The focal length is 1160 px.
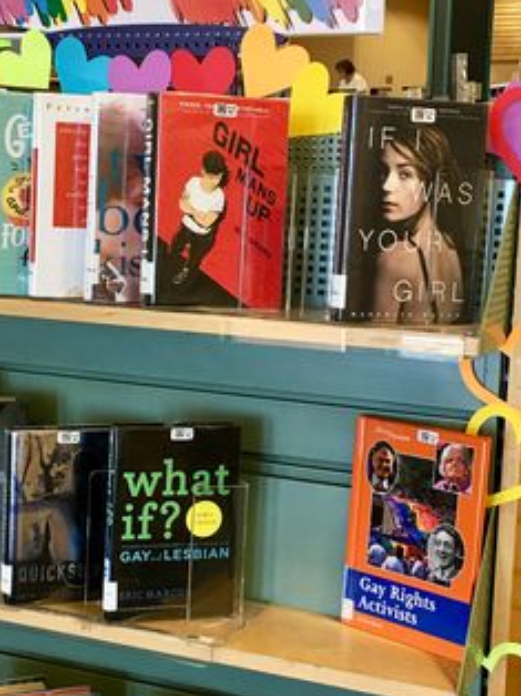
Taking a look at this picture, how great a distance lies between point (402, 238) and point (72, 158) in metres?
0.50

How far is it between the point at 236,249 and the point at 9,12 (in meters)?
0.73

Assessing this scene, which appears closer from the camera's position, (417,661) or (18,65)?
(417,661)

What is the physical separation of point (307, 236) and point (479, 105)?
32 centimetres

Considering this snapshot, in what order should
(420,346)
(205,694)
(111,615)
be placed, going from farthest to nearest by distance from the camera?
(205,694) → (111,615) → (420,346)

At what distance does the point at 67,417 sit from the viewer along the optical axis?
2040mm

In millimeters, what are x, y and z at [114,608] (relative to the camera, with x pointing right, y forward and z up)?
(-212, 1669, -377)

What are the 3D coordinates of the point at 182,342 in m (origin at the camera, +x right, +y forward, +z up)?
(-0.13, 1.93, 0.01)

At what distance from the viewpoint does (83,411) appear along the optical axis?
202cm

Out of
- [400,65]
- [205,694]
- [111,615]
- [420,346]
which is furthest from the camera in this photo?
[400,65]

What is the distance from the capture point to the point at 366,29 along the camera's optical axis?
67.6 inches

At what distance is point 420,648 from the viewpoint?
1.67 m

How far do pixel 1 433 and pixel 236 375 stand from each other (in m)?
0.39

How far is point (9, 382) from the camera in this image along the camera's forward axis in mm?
2071

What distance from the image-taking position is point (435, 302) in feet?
4.94

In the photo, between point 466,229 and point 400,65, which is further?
point 400,65

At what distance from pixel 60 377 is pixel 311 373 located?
0.47m

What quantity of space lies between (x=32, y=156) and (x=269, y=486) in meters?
0.65

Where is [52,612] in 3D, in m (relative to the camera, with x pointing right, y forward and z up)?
(-0.31, 1.71, -0.39)

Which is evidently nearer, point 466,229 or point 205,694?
point 466,229

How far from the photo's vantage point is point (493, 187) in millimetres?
1658

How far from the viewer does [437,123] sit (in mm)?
1498

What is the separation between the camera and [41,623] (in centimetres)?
171
